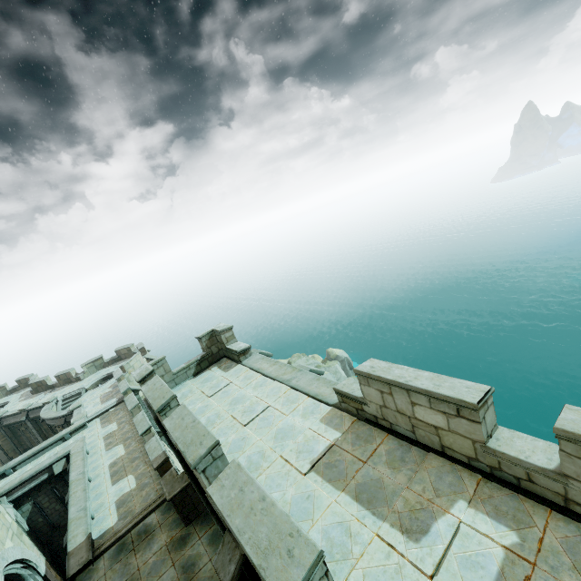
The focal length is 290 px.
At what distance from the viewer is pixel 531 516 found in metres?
4.02

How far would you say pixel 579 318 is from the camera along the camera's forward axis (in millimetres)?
49062

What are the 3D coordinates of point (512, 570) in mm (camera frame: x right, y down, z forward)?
(2756, 3478, 3607)

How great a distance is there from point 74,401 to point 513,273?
84934 millimetres

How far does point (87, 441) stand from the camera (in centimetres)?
1998

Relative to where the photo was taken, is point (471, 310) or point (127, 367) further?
point (471, 310)

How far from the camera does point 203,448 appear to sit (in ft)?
18.4

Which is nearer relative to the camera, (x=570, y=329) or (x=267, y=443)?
(x=267, y=443)

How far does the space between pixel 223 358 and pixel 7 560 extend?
25.9 feet

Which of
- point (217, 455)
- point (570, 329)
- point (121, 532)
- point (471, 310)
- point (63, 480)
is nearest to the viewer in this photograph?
point (217, 455)

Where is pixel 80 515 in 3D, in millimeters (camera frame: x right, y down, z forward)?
(-9376, 10024, 12961)

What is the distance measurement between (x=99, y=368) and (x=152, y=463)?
26133mm

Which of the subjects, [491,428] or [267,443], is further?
[267,443]

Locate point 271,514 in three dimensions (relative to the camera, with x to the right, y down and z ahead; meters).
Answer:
(-0.25, 2.98, 3.86)

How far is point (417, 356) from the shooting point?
170ft

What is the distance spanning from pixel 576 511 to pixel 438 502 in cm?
168

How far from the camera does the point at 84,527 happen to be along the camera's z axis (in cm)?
1220

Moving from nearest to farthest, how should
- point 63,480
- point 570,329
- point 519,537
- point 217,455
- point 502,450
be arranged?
1. point 519,537
2. point 502,450
3. point 217,455
4. point 63,480
5. point 570,329

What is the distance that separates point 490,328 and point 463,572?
59568 millimetres

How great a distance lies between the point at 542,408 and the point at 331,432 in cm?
5491

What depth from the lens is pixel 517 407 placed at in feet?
146

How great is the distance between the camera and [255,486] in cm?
434

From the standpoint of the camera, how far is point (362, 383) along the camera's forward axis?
620 cm
